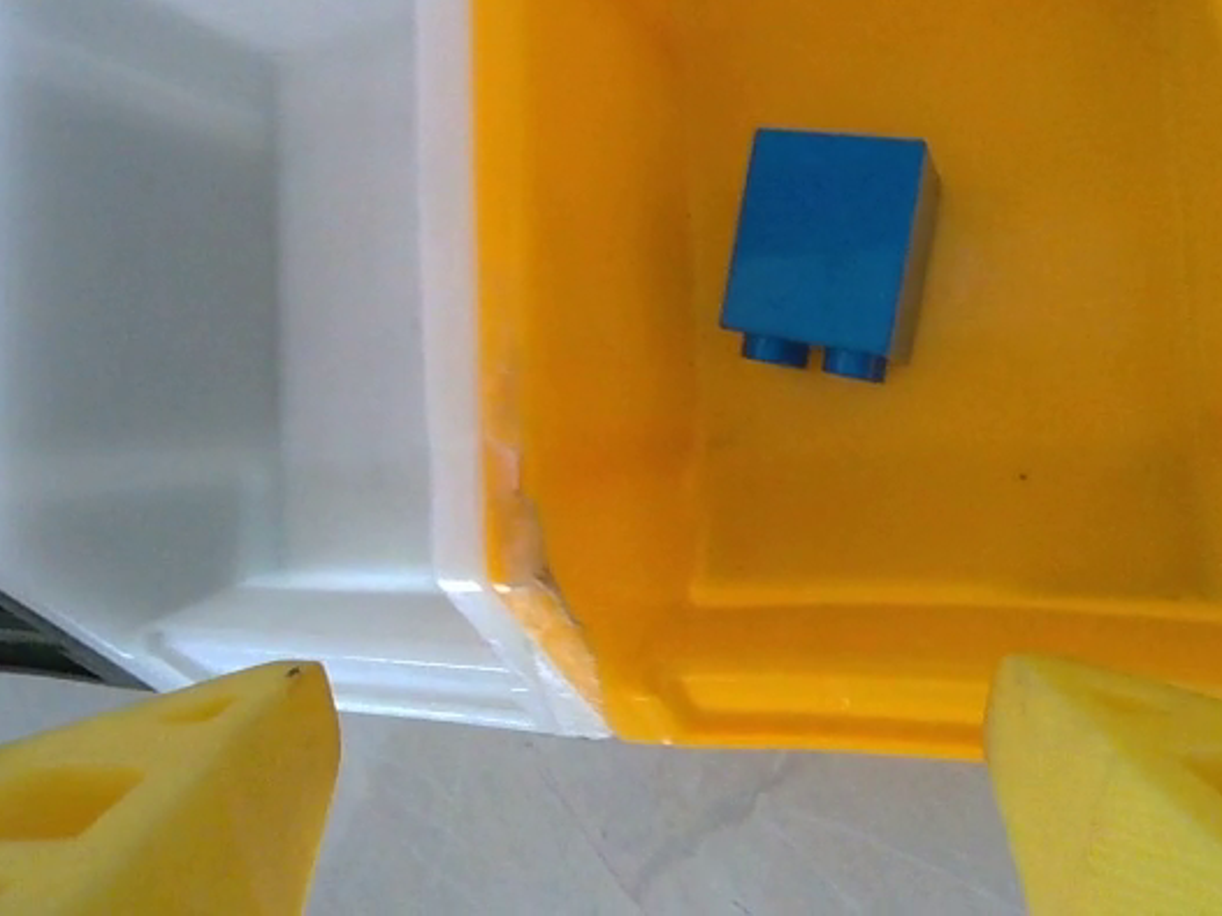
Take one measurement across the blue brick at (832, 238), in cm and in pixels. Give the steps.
True size ≈ 3.9 cm
Endpoints: (813, 347), (851, 135)
Apparent size = √((851 − 813)² + (347 − 135)²) = 215 px
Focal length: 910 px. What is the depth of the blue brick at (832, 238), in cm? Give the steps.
Distance = focal length × true size / apparent size = 910 × 3.9 / 215 = 16.5 cm
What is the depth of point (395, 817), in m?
0.235
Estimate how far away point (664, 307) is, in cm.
18.7
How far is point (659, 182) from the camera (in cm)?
18.9
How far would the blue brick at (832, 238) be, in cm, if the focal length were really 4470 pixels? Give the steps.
Distance = focal length × true size / apparent size = 4470 × 3.9 / 215 = 81.1 cm
